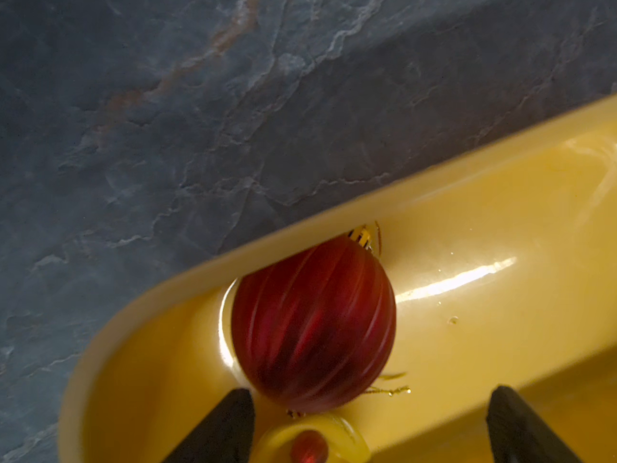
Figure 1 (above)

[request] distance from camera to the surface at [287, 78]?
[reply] approx. 0.130 meters
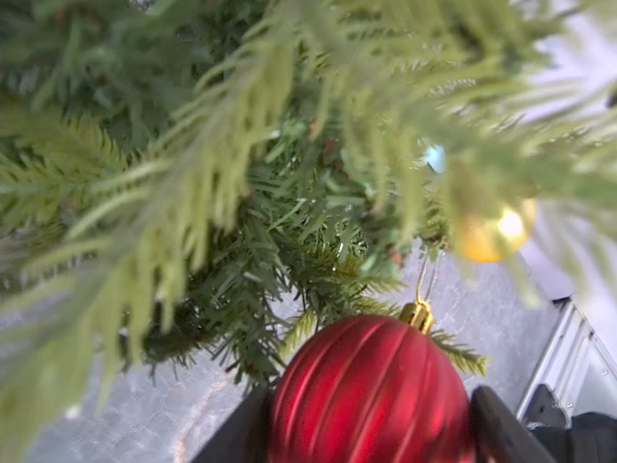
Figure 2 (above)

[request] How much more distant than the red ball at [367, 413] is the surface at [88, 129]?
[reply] approx. 0.060 meters
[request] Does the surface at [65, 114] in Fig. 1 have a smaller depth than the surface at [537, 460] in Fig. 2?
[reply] no
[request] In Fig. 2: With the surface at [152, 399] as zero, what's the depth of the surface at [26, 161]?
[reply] approx. -0.190 meters
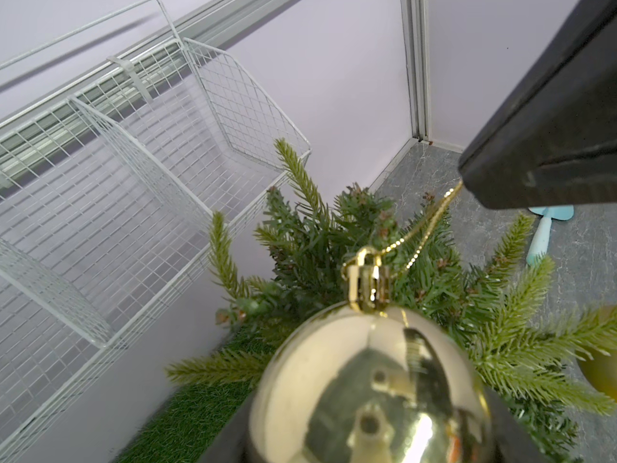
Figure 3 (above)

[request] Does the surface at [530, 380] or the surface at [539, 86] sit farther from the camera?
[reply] the surface at [530, 380]
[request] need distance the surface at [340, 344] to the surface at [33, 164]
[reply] approx. 0.368 meters
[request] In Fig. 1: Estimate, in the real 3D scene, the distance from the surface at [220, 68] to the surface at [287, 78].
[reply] approx. 0.026 meters
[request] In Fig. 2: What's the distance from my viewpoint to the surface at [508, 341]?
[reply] approx. 0.489 meters
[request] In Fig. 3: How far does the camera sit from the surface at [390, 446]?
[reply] approx. 0.059 meters
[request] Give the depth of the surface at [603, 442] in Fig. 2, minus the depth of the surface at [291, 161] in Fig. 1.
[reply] 0.171 meters
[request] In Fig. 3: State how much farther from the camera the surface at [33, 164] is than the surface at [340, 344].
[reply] approx. 0.261 meters
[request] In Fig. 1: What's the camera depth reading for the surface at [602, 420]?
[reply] approx. 0.142 meters
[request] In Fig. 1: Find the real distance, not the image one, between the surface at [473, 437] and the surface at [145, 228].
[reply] approx. 0.186 meters
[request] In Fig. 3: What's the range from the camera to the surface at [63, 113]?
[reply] approx. 0.329 meters
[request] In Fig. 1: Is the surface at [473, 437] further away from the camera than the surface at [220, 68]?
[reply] yes
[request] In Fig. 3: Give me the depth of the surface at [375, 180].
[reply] approx. 0.707 meters
